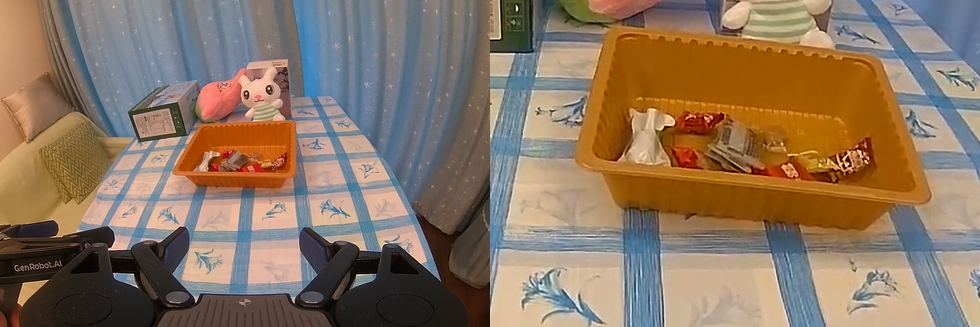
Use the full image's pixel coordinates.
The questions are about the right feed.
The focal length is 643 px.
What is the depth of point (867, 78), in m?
0.608
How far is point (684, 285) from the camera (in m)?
0.472
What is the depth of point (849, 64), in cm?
61.7
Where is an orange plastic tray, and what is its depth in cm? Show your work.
Position in the image: (897, 118)
Edge pixels: (586, 114), (914, 145)
Apparent size = √((914 − 586)² + (145 − 114)²) = 329 px
Real size ≈ 27.7 cm
Depth = focal length × real size / apparent size = 643 × 27.7 / 329 = 54.1 cm
